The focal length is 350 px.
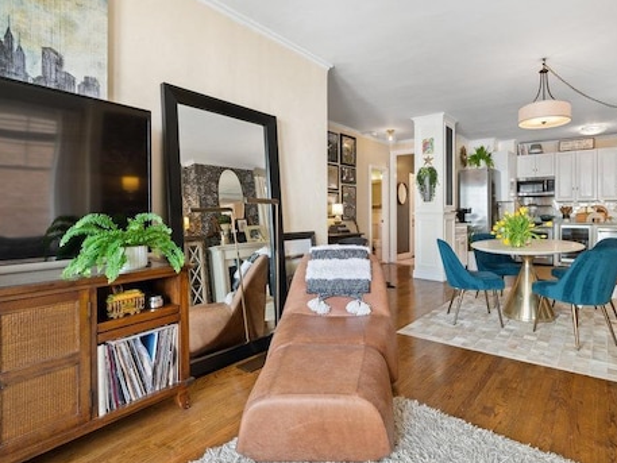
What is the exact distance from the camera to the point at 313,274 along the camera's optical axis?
7.90ft

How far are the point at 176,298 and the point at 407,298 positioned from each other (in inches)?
117

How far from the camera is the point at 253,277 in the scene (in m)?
2.80

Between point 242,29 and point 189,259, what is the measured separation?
188cm

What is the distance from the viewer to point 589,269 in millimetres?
2424

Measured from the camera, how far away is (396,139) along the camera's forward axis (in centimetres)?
693

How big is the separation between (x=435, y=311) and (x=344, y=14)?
2.93 m

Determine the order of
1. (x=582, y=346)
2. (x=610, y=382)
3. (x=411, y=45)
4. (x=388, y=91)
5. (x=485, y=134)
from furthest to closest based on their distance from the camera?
1. (x=485, y=134)
2. (x=388, y=91)
3. (x=411, y=45)
4. (x=582, y=346)
5. (x=610, y=382)

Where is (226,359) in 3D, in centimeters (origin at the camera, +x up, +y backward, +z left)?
(-89, -260, 55)

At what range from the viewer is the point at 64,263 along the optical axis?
6.32 ft

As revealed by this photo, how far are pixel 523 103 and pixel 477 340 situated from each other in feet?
11.6

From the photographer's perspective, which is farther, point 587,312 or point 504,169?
point 504,169

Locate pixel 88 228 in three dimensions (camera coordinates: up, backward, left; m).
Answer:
(0.02, -1.86, 1.03)

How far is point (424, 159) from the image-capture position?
17.6ft

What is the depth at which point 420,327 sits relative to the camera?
3197 millimetres

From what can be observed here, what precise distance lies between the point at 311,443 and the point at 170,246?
118 cm

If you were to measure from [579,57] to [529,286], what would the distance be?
2.31 metres

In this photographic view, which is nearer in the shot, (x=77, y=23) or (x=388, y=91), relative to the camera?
(x=77, y=23)

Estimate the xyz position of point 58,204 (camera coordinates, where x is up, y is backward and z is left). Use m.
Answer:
(0.13, -1.87, 1.17)

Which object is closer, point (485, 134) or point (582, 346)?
point (582, 346)

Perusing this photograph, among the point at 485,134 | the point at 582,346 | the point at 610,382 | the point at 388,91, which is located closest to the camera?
the point at 610,382

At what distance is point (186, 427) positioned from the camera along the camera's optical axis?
1.93 m

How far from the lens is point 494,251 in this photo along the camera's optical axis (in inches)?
117
